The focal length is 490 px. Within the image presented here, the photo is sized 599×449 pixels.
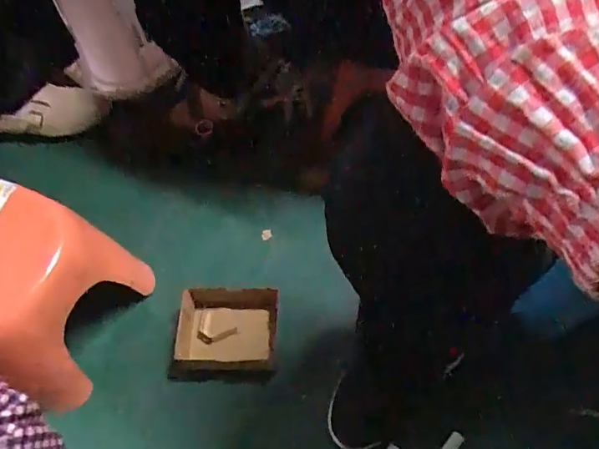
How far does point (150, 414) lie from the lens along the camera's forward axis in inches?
27.26

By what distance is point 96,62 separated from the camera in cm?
90.6

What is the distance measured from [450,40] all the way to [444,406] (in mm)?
535

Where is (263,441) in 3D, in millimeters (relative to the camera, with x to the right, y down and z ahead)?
(-49, 299, 679)

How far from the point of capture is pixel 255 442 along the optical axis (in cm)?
67.9

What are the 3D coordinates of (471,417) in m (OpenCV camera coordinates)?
(0.216, 0.243, 0.620)

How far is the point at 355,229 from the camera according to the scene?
57.9 cm

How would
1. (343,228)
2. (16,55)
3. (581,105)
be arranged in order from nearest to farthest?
(581,105), (343,228), (16,55)

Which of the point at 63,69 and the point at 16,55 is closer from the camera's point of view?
the point at 16,55

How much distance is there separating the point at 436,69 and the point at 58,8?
85.6 centimetres

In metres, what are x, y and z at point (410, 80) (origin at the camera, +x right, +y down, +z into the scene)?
(0.052, -0.068, 0.233)

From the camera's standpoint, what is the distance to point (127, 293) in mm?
694

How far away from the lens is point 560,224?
7.47 inches

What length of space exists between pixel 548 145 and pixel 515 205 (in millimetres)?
42

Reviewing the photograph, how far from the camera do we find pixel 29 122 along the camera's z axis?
3.063ft

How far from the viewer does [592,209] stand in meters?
0.173

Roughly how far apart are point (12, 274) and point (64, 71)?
0.562 metres

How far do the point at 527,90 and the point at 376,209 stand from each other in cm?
36.2

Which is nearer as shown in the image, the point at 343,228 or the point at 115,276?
the point at 343,228

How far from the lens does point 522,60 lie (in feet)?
0.624

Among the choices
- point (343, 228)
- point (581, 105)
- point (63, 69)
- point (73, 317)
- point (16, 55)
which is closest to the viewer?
point (581, 105)

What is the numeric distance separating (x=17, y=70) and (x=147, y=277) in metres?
0.462

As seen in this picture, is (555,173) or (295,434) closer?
(555,173)
